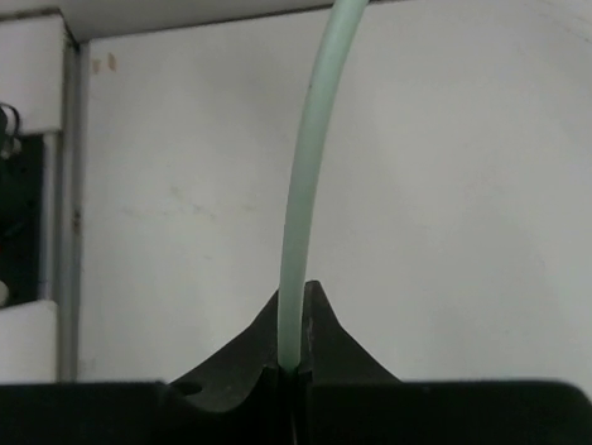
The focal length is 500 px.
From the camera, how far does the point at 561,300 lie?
0.436 m

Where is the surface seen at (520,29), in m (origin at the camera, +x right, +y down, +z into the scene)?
(0.286, -0.245, 0.620)

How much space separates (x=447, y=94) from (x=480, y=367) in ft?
1.025

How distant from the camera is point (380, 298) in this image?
44.3 centimetres

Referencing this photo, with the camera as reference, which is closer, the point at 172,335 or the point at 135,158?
the point at 172,335

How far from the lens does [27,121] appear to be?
21.88 inches

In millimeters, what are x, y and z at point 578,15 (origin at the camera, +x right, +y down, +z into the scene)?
(369, -270, 632)

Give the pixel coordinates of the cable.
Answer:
(317, 111)

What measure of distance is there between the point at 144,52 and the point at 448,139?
1.236ft

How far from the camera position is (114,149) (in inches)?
21.19

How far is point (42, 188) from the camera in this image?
20.02 inches

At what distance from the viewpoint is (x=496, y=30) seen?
2.035ft

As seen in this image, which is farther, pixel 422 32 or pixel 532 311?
pixel 422 32

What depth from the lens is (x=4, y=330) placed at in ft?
1.417

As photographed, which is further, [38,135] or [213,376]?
[38,135]

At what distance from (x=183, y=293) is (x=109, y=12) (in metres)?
0.439

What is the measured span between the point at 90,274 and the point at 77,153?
154mm

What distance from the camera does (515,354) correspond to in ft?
1.353
